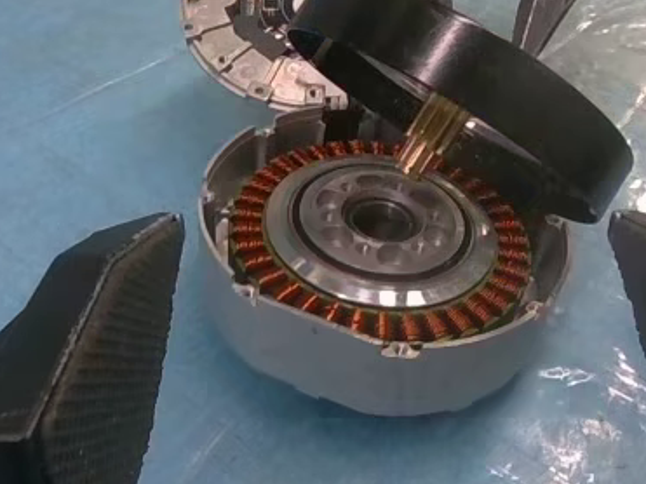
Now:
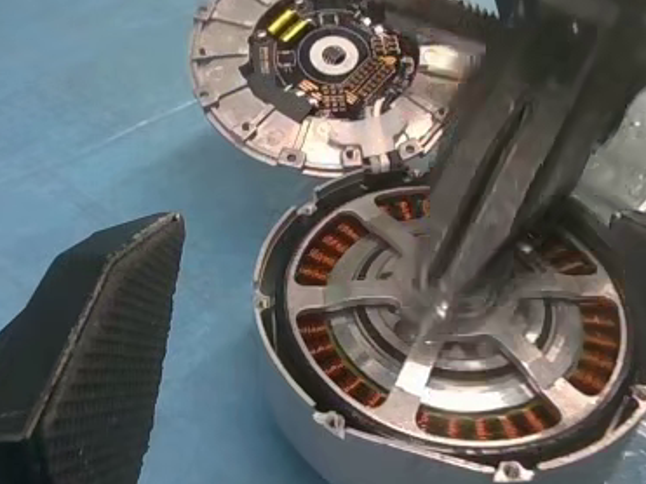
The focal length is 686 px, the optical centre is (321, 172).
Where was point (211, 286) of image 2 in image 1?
hidden
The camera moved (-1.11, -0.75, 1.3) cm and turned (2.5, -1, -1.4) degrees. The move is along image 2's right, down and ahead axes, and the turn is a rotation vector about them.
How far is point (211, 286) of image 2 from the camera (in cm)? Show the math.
In image 1: hidden, so can't triangulate
Depth ≈ 21.1 cm
